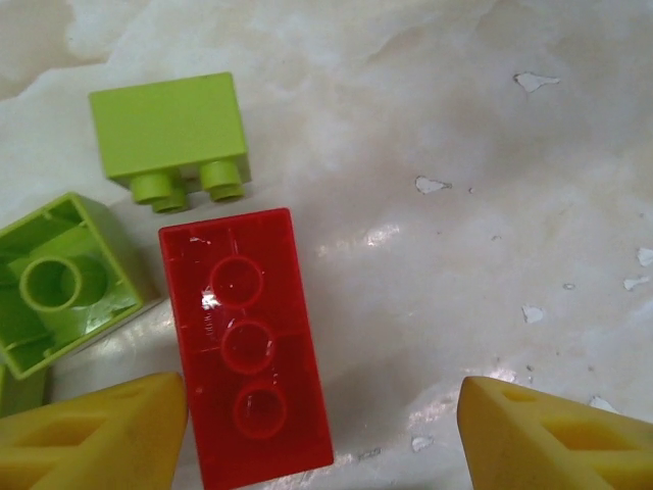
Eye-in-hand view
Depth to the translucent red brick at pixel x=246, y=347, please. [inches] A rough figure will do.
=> Roughly 4 in from the viewpoint.
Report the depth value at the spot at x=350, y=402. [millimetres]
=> Maybe 122 mm.
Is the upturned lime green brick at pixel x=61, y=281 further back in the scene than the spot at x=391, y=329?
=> no
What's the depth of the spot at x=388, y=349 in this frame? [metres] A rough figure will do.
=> Roughly 0.12 m from the viewpoint.
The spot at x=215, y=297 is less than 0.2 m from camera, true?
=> yes
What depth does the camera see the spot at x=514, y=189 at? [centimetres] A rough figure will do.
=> I'd say 13 cm.
